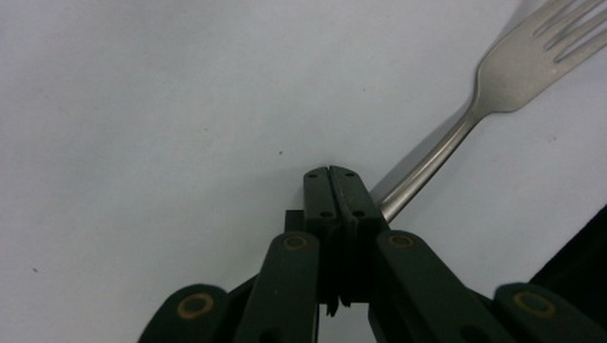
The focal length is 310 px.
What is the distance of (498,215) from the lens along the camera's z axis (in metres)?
0.12

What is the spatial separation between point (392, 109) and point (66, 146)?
0.11 metres

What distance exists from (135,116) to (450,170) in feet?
0.36

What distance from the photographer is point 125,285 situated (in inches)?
4.35

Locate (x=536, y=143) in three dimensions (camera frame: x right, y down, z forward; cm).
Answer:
(8.5, -1.0, 11.3)

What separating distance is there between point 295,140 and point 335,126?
0.048 feet

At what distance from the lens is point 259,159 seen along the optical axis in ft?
0.35

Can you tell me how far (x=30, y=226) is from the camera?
105mm

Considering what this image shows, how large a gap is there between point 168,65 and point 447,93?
95 mm

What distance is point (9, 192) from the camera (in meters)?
0.10

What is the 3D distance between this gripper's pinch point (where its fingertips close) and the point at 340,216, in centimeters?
3.8

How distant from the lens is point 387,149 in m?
0.11

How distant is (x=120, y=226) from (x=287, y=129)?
0.07 metres

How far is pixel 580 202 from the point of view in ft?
0.39

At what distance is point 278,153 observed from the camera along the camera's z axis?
4.22 inches

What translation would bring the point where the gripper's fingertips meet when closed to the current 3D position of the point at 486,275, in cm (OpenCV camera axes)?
(6.2, 3.3, 0.7)

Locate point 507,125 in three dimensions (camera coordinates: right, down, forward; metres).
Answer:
(0.074, -0.017, 0.111)

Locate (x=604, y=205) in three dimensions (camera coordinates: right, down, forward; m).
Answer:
(0.117, 0.013, 0.120)

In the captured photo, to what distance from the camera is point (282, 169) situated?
0.355ft

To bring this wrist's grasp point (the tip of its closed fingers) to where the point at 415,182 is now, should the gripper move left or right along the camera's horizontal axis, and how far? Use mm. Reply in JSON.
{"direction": "right", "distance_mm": 31}

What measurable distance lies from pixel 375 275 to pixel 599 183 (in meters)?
0.11

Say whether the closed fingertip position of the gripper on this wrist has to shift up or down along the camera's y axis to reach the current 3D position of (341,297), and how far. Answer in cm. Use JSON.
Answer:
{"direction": "down", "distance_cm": 2.4}
